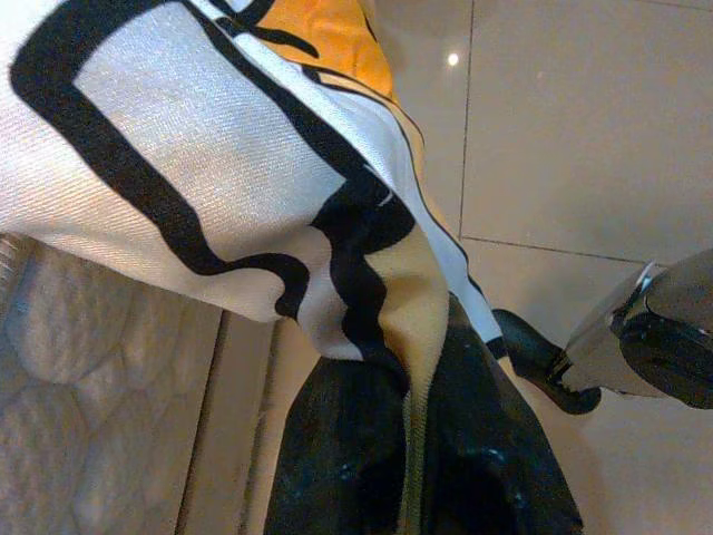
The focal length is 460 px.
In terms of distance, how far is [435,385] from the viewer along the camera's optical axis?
6.5cm

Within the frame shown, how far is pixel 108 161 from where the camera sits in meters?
0.059

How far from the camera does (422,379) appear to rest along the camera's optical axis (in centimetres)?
6.6

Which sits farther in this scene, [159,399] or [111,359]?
[159,399]

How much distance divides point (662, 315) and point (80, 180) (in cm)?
36.3

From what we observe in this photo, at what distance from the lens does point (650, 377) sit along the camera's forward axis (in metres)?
0.346

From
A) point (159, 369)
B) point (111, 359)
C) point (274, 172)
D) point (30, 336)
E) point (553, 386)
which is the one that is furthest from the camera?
point (553, 386)

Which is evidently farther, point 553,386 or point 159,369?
point 553,386

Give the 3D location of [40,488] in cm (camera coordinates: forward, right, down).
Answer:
(17.0, -11.8, 8.1)

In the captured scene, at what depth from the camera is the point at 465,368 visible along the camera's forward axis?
66 millimetres

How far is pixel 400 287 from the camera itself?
0.216 feet

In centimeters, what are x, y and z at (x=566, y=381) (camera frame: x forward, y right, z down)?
(56.5, 25.6, 13.9)

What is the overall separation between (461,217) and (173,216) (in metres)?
0.638

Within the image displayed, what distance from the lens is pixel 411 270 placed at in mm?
66

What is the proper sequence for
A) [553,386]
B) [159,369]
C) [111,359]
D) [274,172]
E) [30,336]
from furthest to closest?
[553,386], [159,369], [111,359], [30,336], [274,172]

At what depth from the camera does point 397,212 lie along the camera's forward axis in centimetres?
6.3

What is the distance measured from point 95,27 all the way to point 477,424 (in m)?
0.070

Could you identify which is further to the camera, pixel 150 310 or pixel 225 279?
pixel 150 310

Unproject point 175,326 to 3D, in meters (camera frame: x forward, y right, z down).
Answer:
(0.258, -0.104, 0.032)

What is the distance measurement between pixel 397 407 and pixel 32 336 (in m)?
0.139

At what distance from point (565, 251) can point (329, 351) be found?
66.0 centimetres

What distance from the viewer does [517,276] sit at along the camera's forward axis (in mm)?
648
